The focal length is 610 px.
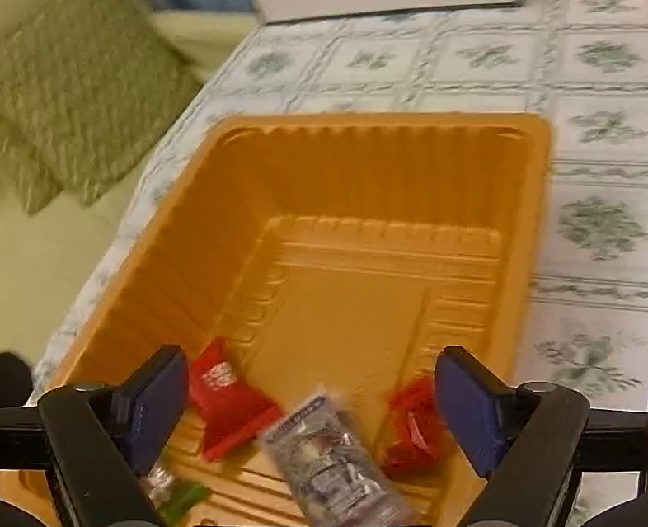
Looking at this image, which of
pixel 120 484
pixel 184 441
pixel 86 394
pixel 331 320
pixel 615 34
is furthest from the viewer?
pixel 615 34

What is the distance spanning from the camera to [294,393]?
0.325 metres

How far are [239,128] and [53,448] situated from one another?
33.0 cm

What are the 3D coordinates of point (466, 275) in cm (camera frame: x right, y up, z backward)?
(7.9, -0.7, -33.8)

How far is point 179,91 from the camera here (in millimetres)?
1210

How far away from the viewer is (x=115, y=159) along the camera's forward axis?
1.134m

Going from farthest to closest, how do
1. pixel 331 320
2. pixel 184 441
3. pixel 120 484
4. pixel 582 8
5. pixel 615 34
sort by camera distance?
pixel 582 8 → pixel 615 34 → pixel 331 320 → pixel 184 441 → pixel 120 484

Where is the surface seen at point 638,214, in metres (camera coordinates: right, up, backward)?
(0.182, 0.026, -0.324)

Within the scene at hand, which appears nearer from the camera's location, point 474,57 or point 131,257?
point 131,257

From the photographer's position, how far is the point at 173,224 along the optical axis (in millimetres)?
351

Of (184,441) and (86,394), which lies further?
(184,441)

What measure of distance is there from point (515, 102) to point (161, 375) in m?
0.372

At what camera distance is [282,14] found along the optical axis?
595 mm

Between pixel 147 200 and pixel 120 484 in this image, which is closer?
pixel 120 484

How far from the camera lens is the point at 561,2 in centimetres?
48.8

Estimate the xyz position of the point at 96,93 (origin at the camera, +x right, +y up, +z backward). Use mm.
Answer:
(-439, 323, -1105)

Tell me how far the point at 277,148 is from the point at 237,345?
12.4 centimetres

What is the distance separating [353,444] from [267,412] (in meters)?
0.057

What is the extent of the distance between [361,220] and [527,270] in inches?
6.02

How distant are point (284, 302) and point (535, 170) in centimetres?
16.5

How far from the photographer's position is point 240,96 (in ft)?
1.742

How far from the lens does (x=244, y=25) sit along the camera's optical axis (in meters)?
1.078

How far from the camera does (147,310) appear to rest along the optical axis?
332mm
